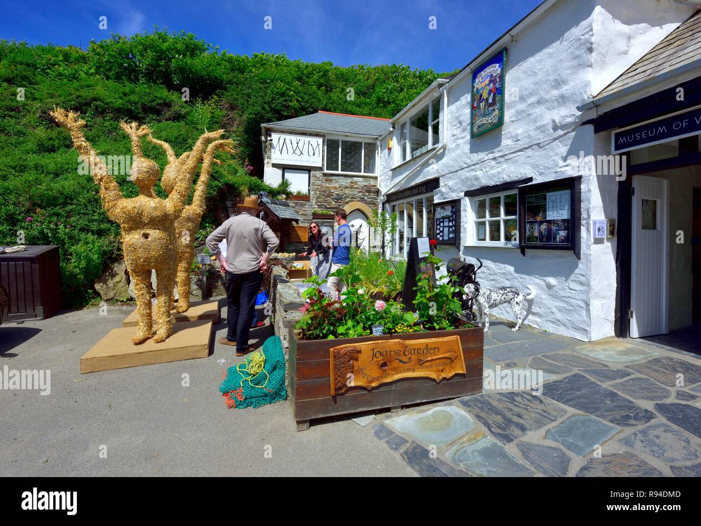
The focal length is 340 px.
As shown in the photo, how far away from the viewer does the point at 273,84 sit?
834 inches

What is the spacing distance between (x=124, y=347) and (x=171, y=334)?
59 centimetres

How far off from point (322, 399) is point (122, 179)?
1062 cm

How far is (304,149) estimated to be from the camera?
615 inches

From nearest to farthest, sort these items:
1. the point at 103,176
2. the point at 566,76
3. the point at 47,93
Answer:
the point at 103,176
the point at 566,76
the point at 47,93

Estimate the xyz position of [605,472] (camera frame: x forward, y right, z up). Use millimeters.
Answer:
(2293, 1721, -1417)

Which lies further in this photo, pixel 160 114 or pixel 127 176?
pixel 160 114

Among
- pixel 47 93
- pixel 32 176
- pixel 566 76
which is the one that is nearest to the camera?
pixel 566 76

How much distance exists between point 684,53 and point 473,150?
3880 millimetres

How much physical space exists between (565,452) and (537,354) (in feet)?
7.51

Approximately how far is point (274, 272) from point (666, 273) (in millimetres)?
6584

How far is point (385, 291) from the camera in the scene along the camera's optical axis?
5.73m

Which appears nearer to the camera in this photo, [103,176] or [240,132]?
[103,176]

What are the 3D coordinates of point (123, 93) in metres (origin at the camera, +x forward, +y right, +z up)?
(17.48, -11.66, 8.69)

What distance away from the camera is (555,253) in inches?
219

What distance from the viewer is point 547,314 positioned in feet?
18.8

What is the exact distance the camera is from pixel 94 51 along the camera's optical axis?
2285 centimetres

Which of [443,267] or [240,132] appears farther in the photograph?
[240,132]

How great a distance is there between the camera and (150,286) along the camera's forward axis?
468 cm

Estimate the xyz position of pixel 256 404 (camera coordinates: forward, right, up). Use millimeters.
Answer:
(3411, -942, -1417)

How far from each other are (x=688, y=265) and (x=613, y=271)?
200cm

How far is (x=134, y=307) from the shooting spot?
26.1 feet

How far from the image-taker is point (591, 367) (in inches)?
161
